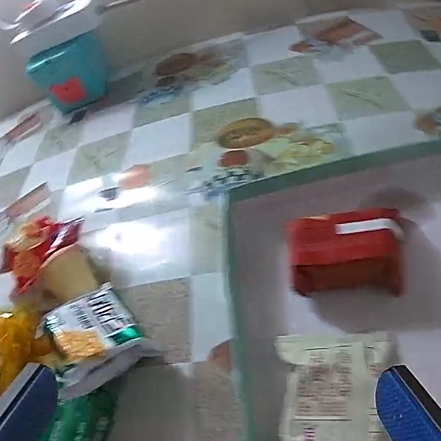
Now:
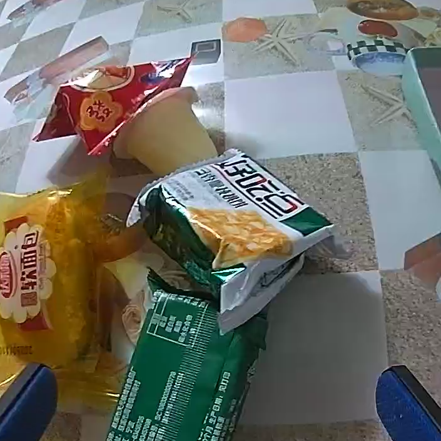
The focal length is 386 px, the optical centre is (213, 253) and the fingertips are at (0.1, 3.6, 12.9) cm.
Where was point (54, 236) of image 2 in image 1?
[2, 342]
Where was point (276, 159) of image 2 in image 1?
[137, 286]
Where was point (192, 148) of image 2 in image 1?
[79, 286]
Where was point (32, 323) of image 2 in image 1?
out of view
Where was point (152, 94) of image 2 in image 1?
[55, 250]
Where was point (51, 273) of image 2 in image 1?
out of view
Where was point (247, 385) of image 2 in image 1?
[100, 431]
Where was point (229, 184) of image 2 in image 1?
[88, 313]
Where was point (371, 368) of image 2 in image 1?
[180, 426]
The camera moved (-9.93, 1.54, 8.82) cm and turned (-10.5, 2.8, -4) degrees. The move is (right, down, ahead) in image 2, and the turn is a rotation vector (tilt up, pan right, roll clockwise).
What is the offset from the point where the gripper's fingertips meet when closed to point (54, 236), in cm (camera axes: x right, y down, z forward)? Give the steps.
In image 1: (2, 342)
Lens distortion: too large to triangulate
Depth by eye ~ 15.1 cm
Right of the camera ~ -6.6 cm
Down from the camera ~ -0.7 cm
Offset = (right, down, depth) - fingertips = (-6.6, -0.7, 15.1) - (0.1, 3.6, 12.9) = (-6.7, -4.3, 2.2) cm
Would the fingertips close on that exact spot? no
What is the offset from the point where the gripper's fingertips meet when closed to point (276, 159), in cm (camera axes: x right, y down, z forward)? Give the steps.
In image 1: (137, 286)
Lens distortion: small
With the camera's turn undone = (137, 286) rotated by (10.5, -2.8, 4) degrees = (117, 209)
Shift in x = 117 - 276 = -159 px
Pixels from centre = 117 - 213 = -96 px
Depth = (focal length * move right - pixels from centre * move ahead) / shift = (386 * (-9.93) - (-96) * 8.82) / (-159) = (-3832.98 - (-846.72)) / (-159) = -2986.26 / (-159) = 18.8 cm
Right of the camera ~ 3.2 cm
Down from the camera ~ -4.7 cm
Offset = (right, down, depth) - fingertips = (3.2, -4.7, 18.8) - (0.1, 3.6, 12.9) = (3.1, -8.3, 5.9) cm
Would the fingertips close on that exact spot? no
